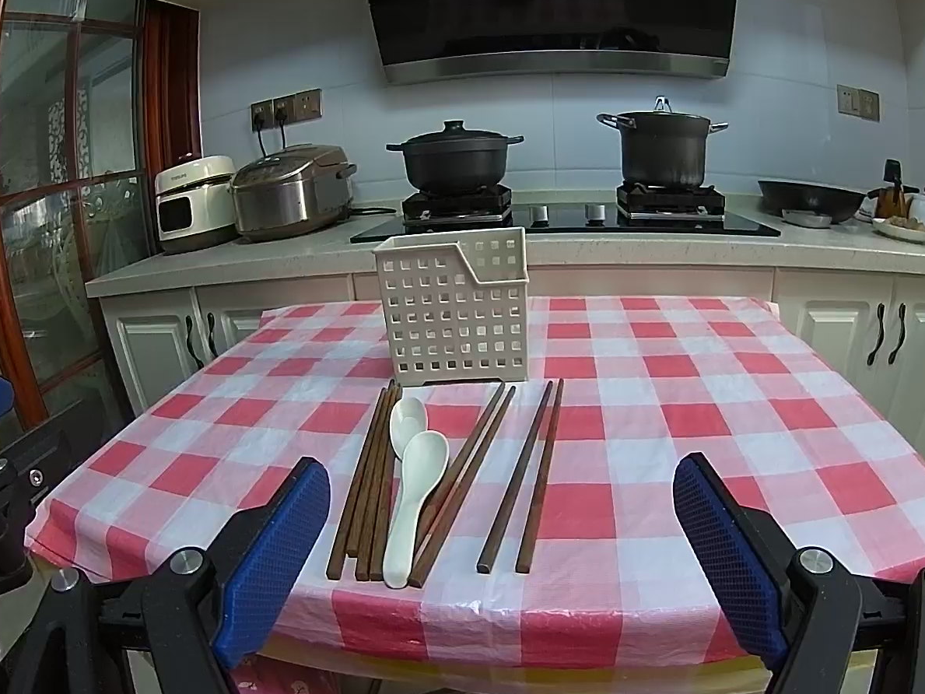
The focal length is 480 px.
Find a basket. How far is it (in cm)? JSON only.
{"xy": [453, 291], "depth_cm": 46.1}
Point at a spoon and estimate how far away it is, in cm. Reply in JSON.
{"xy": [428, 449], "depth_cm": 36.4}
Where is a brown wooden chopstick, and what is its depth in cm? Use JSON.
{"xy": [519, 474], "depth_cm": 35.2}
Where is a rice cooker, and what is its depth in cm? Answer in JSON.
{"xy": [194, 189], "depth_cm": 100.6}
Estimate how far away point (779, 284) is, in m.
0.740
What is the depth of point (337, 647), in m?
0.253
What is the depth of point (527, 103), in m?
1.204
